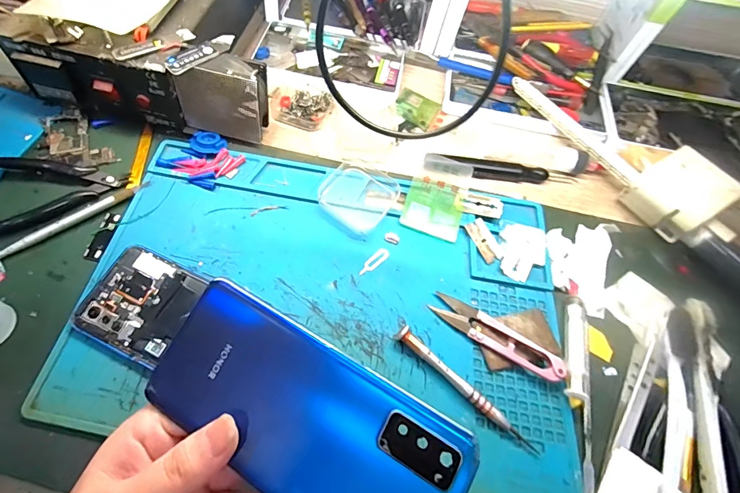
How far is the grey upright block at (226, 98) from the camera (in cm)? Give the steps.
Opposite edges: (175, 90), (267, 90)
True size across the view ≈ 8.9 cm
Size in pixels = 267 − 175 = 92 px
Focal length ≈ 390 px
Depth = focal length × true size ÷ size in pixels = 390 × 8.9 ÷ 92 = 37.7 cm
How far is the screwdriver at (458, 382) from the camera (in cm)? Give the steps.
Opposite edges: (400, 328), (537, 454)
True size across the view ≈ 13.5 cm
Size in pixels = √((537 − 400)² + (454 − 328)²) = 186 px
Depth = focal length × true size ÷ size in pixels = 390 × 13.5 ÷ 186 = 28.3 cm
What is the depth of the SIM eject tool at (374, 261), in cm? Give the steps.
Opposite edges: (359, 274), (387, 250)
True size across the view ≈ 3.3 cm
Size in pixels = √((387 − 359)² + (274 − 250)²) = 37 px
Depth = focal length × true size ÷ size in pixels = 390 × 3.3 ÷ 37 = 34.8 cm
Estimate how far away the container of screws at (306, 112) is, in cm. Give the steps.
Opposite edges: (272, 108), (332, 108)
True size across the view ≈ 6.6 cm
Size in pixels = 332 − 272 = 60 px
Depth = focal length × true size ÷ size in pixels = 390 × 6.6 ÷ 60 = 42.9 cm
